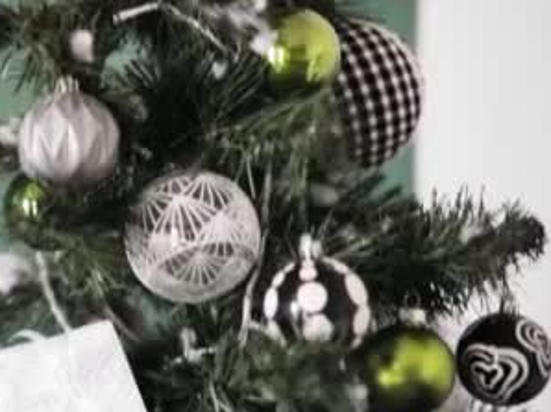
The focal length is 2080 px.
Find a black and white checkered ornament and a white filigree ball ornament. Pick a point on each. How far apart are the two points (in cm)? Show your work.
Black and white checkered ornament: pixel (378, 91), depth: about 126.1 cm
White filigree ball ornament: pixel (193, 237), depth: about 118.9 cm
Difference across the image: about 15.0 cm
Depth difference = 126.1 - 118.9 = 7.2 cm
Straight-line distance = sqrt(difference across the image^2 + depth difference^2) = sqrt(15.0^2 + 7.2^2) = 16.6 cm
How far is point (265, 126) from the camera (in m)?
1.192
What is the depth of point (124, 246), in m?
1.236
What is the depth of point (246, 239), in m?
1.196
